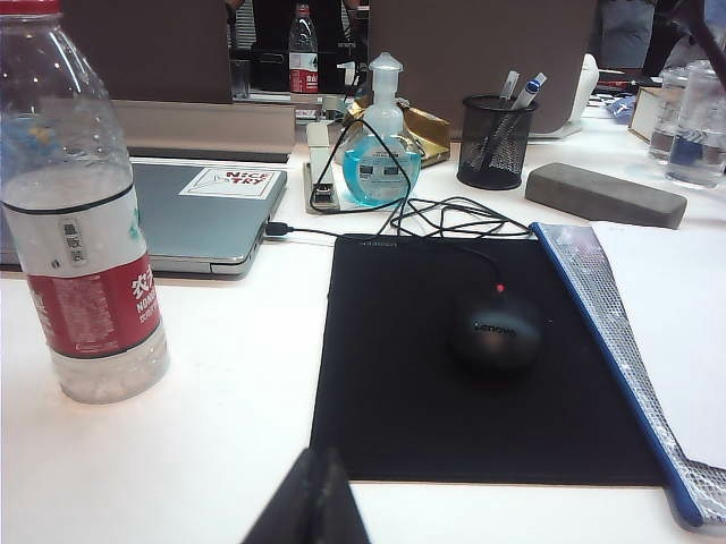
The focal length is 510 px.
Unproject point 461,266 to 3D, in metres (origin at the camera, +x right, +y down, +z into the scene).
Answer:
(0.083, -0.003, 0.467)

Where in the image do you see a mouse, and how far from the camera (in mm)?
(496, 331), 337 mm

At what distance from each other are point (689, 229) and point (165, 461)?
0.56m

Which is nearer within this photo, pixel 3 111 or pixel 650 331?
pixel 3 111

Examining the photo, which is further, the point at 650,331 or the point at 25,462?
the point at 650,331

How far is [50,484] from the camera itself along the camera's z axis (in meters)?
0.26

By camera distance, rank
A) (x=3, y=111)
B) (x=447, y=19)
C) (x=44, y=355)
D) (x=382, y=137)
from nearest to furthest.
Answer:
(x=3, y=111)
(x=44, y=355)
(x=382, y=137)
(x=447, y=19)

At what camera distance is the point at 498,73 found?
2.487 feet

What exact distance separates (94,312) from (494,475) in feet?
0.76

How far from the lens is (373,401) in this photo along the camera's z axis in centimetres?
31.6

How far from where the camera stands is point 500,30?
72.8 cm

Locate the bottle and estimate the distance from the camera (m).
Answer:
[81, 227], 0.257 m

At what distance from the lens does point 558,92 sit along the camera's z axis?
772 millimetres

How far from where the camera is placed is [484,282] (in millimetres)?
444

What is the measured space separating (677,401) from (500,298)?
12.4cm

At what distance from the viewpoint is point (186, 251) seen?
435 millimetres

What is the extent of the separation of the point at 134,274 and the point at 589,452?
0.891 ft

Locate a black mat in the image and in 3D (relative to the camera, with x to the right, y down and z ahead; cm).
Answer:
[391,380], at (1.4, 7.1, 33.4)

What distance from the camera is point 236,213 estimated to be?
1.660 feet

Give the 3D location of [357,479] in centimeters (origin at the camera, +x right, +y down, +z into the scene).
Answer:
(-0.6, 10.9, 26.9)
